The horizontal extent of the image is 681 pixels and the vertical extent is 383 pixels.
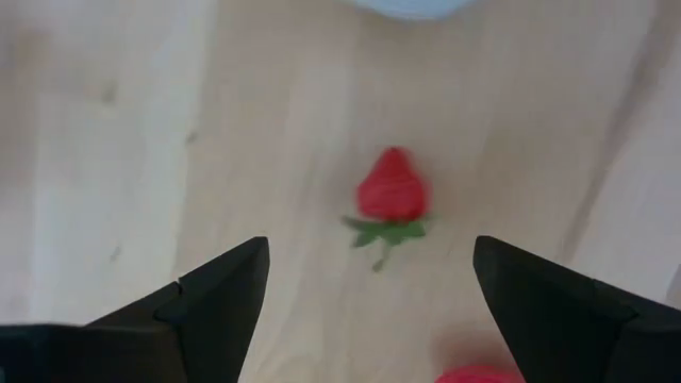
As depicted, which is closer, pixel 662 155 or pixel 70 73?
pixel 662 155

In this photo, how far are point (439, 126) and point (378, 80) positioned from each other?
0.04 meters

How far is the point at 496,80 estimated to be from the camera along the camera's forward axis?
0.489ft

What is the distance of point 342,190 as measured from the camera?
168mm

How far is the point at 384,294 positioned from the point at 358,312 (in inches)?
0.68

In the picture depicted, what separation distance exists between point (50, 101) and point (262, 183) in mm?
128

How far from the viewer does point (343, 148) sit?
0.16 m

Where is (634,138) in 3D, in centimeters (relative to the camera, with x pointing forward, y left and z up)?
(14.4, -12.3, 2.4)

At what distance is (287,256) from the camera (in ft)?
0.58

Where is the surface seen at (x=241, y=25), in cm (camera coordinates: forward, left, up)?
(16.3, 4.9, 8.1)

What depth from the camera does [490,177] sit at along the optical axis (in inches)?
6.14

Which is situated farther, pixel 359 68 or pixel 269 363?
pixel 269 363

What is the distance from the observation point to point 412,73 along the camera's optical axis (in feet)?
0.51

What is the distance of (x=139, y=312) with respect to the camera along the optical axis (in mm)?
60

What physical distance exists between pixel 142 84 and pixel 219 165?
58 mm

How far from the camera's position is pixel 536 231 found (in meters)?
0.16

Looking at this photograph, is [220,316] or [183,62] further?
[183,62]
